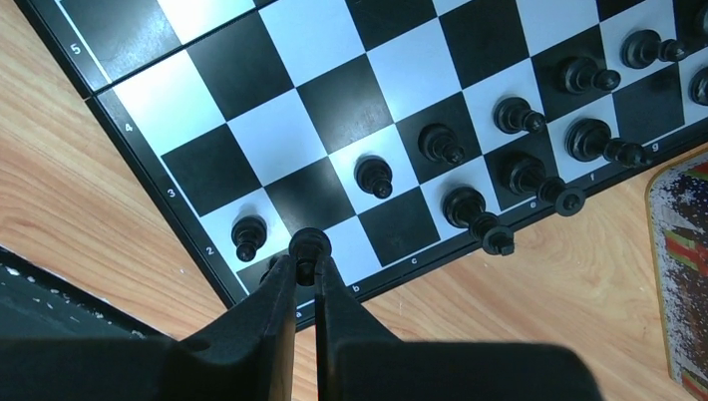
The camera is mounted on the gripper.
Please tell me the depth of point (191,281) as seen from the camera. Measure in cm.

around 21 cm

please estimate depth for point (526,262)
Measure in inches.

around 10 in

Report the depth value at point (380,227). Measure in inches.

around 8 in

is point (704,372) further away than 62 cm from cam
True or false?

false

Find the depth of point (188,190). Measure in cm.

around 18 cm

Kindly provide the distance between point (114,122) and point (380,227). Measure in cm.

around 12 cm

